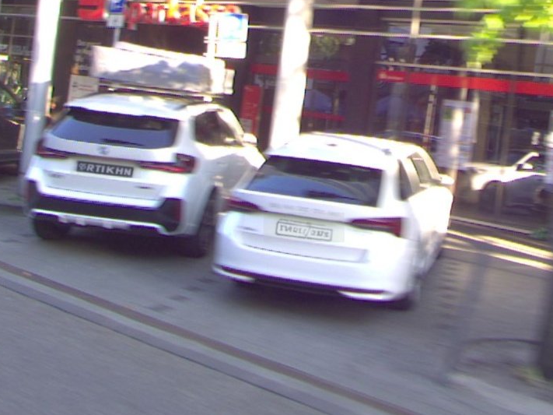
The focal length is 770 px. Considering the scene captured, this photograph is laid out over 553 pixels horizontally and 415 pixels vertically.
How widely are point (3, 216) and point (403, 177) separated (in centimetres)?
524

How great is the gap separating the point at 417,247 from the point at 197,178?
251 centimetres

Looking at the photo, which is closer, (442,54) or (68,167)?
(68,167)

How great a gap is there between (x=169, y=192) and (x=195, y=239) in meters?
0.68

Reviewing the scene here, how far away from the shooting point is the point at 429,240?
7.54 meters

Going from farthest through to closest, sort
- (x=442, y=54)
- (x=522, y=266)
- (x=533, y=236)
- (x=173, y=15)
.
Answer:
(x=442, y=54), (x=173, y=15), (x=533, y=236), (x=522, y=266)

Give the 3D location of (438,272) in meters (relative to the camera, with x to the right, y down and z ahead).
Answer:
(1.88, 0.73, 8.86)

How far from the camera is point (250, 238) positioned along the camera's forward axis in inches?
256

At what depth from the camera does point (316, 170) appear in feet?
21.4

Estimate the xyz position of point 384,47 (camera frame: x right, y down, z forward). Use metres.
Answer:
(2.12, -3.01, 14.75)

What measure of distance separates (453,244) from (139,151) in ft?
16.9

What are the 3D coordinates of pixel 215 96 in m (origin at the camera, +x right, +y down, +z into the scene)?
(-0.75, -1.34, 9.71)

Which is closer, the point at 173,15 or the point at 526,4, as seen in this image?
the point at 526,4

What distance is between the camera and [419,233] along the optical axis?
6.72 meters

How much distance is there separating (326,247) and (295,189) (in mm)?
532

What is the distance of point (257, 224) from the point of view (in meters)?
6.51

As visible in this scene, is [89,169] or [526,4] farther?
[89,169]

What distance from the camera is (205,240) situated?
27.5 ft

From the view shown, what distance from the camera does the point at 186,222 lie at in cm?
780

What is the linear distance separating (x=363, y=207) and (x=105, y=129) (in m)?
3.05

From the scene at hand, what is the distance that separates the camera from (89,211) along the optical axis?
7.77 m

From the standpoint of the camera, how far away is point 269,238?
6.43m

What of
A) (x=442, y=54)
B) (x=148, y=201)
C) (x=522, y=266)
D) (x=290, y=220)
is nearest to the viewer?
(x=290, y=220)
